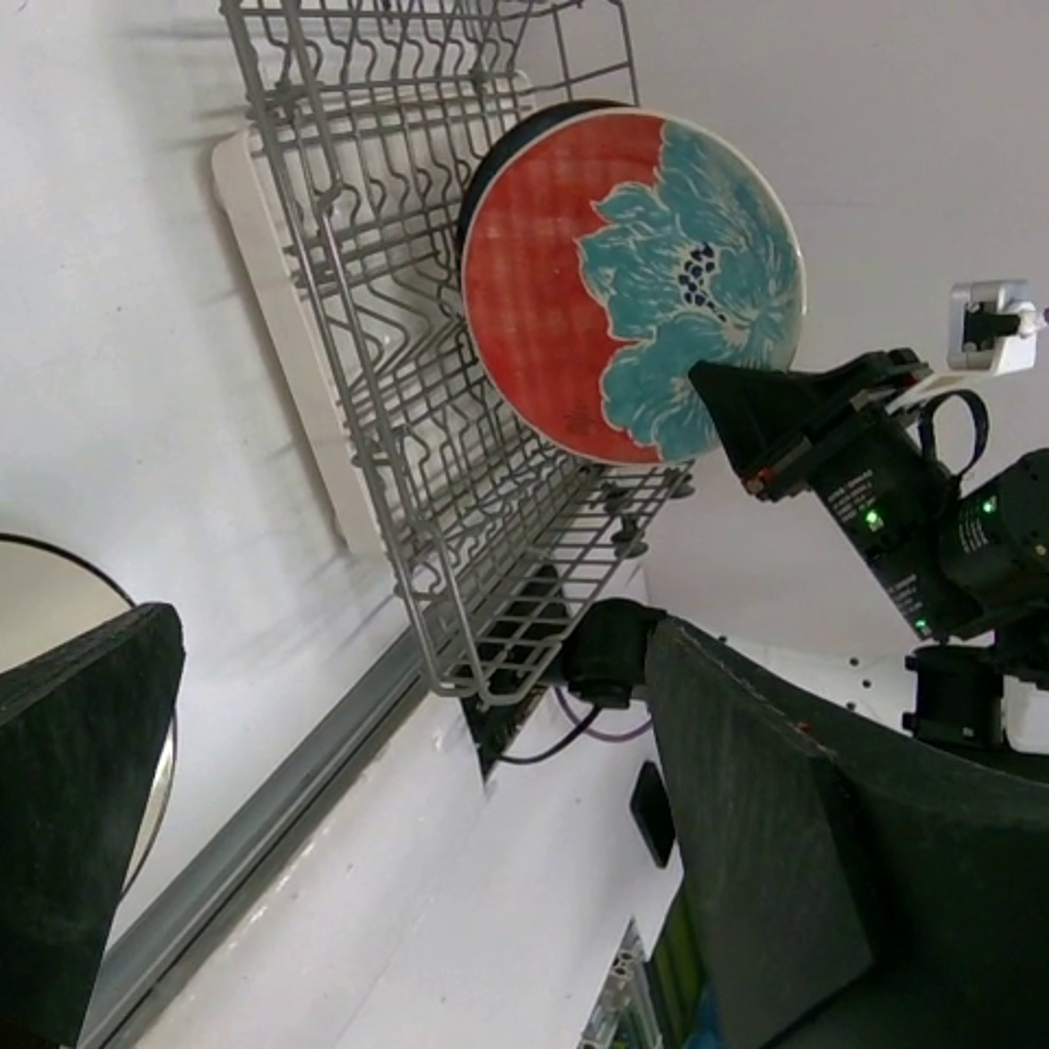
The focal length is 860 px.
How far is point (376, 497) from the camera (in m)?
0.559
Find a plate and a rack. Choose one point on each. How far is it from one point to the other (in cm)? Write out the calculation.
Plate: at (630, 250), depth ≈ 52.7 cm
Rack: at (383, 99), depth ≈ 57.6 cm
Difference across the image ≈ 19.6 cm
Depth difference = 57.6 − 52.7 = 4.9 cm
Straight-line distance = √(difference across the image² + depth difference²) = √(19.6² + 4.9²) = 20.2 cm
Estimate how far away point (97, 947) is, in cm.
11.8
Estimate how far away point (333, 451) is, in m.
0.551
